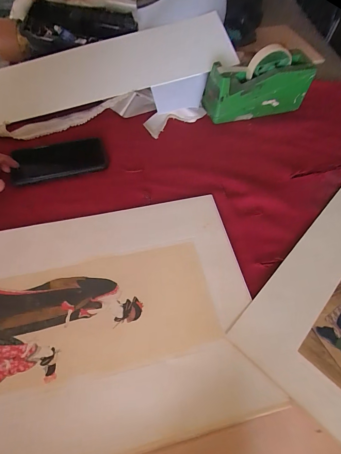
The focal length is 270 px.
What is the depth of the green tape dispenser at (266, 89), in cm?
53.7
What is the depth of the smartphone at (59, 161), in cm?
49.0
